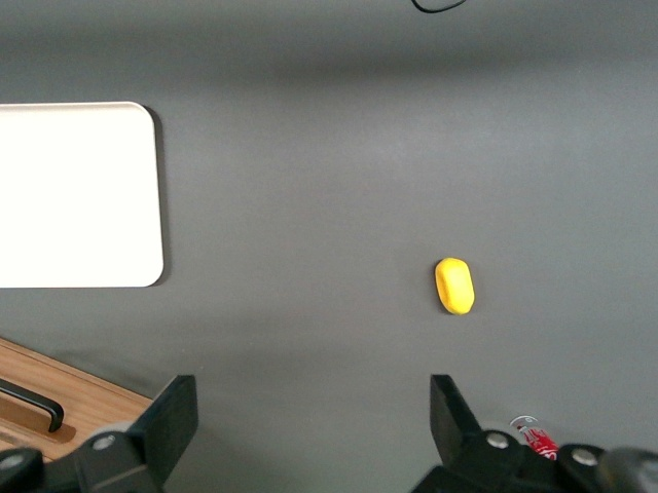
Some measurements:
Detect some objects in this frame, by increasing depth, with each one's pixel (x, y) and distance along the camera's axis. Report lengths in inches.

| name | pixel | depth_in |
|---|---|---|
| yellow computer mouse | [453, 282] | 21.5 |
| wooden box | [89, 403] | 22.0 |
| white tray | [79, 201] | 22.7 |

